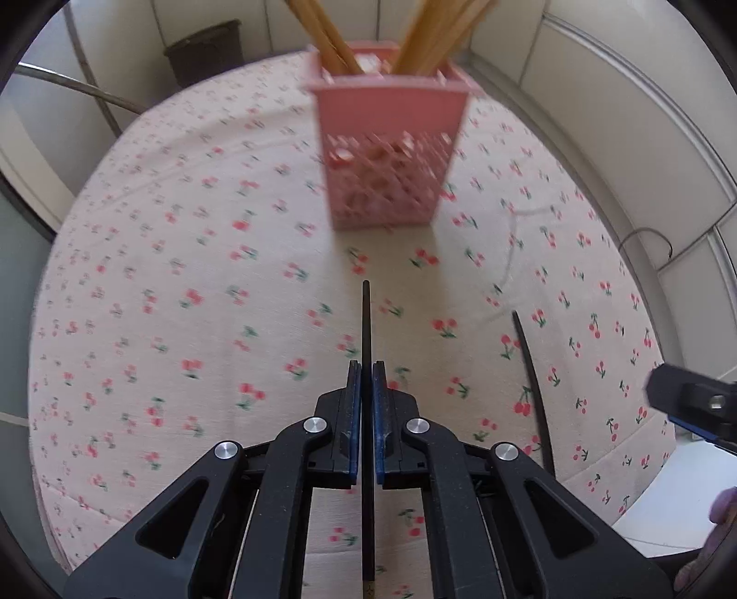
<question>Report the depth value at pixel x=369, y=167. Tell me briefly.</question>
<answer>Depth: 15.4 cm.</answer>
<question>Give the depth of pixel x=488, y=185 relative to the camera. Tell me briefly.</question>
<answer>Its depth is about 20.6 cm.</answer>
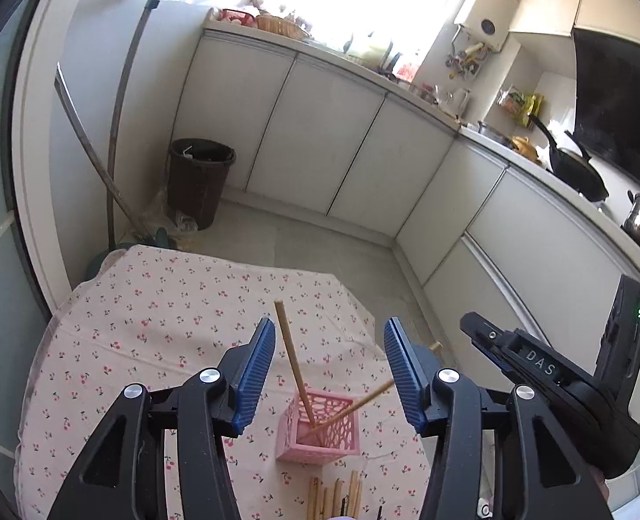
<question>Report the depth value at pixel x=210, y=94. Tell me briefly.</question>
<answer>Depth: 86.2 cm.</answer>
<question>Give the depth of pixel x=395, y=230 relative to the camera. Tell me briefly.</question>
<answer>Its depth is about 138.8 cm.</answer>
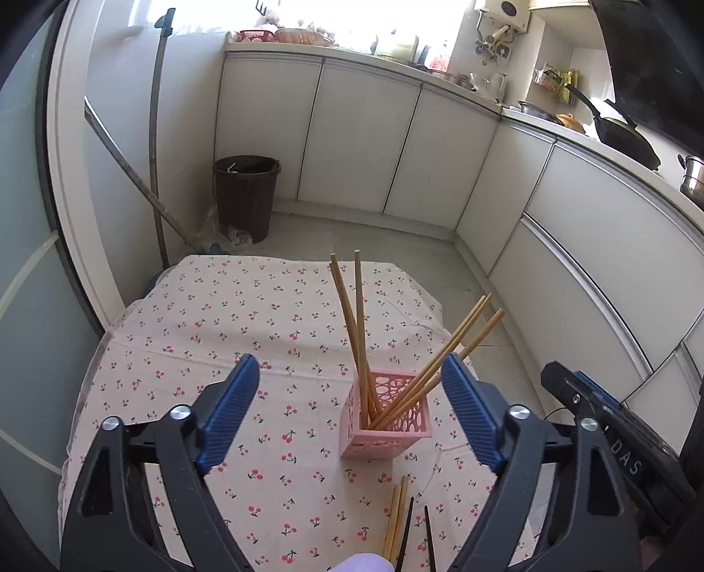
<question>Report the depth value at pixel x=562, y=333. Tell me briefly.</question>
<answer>Depth: 63.3 cm.</answer>
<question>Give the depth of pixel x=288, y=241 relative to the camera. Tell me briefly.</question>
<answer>Its depth is about 107.0 cm.</answer>
